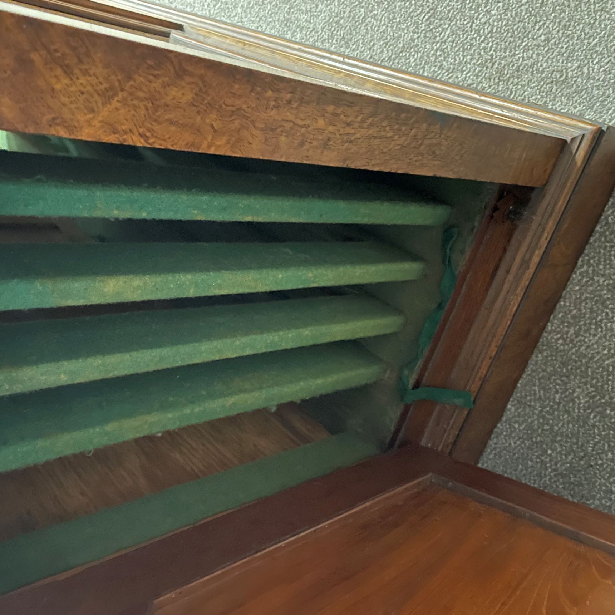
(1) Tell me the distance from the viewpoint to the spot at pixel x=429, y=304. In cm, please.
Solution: Close to 80.9 centimeters.
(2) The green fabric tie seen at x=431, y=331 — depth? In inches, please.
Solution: 31.7 inches, roughly.
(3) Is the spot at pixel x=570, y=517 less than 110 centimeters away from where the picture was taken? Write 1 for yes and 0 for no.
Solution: 1
